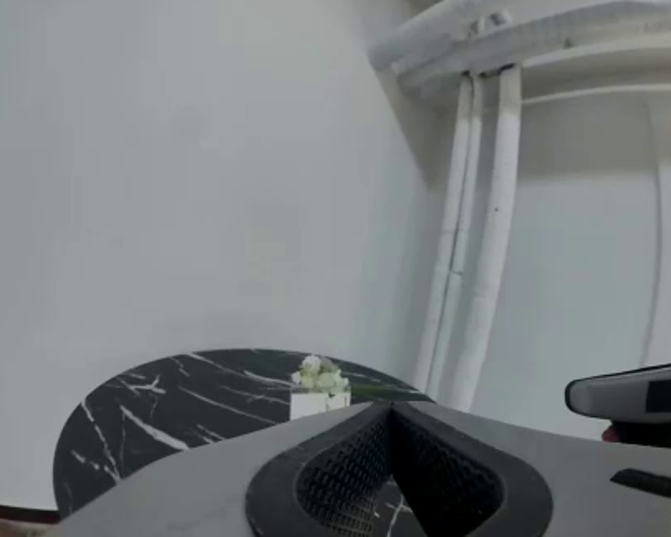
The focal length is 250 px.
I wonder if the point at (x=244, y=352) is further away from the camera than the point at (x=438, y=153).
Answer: No
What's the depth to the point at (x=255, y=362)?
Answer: 72.5 cm
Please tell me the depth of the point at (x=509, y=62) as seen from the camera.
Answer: 67.1 cm
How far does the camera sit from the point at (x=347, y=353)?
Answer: 104.4 cm
